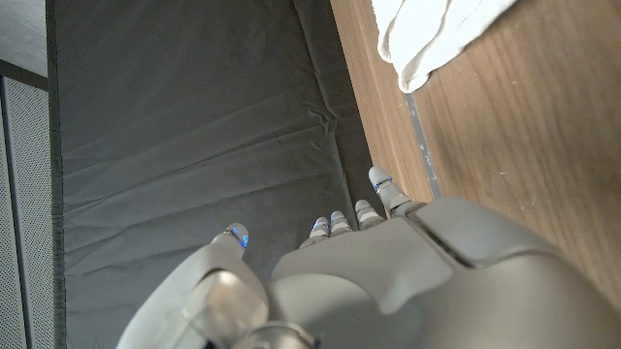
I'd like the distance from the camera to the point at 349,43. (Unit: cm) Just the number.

44.8

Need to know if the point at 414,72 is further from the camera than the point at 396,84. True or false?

false

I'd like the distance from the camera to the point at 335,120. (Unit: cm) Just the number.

51.8

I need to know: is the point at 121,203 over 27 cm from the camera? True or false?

true

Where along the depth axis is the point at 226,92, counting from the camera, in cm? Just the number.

56.0

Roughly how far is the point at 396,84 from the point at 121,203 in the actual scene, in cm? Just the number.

68.2

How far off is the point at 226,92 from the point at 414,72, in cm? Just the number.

47.7

